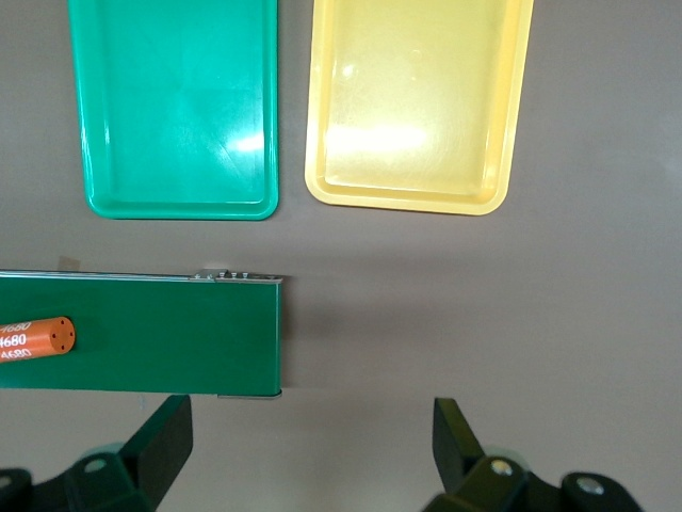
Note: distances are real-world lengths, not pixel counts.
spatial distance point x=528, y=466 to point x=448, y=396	0.176 metres
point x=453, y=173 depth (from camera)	0.558 metres
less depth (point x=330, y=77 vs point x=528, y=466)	point x=330, y=77
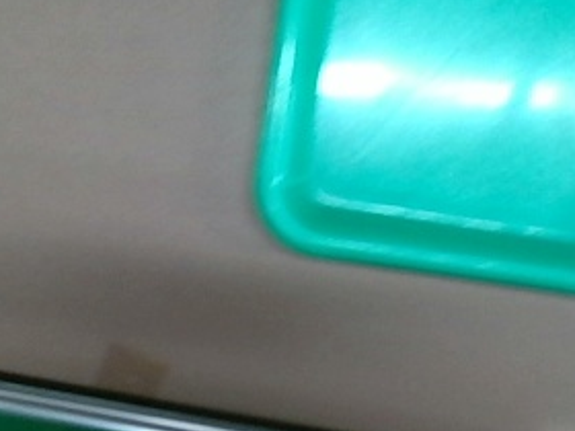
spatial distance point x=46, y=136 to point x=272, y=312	0.126 metres
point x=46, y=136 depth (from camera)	0.352 metres
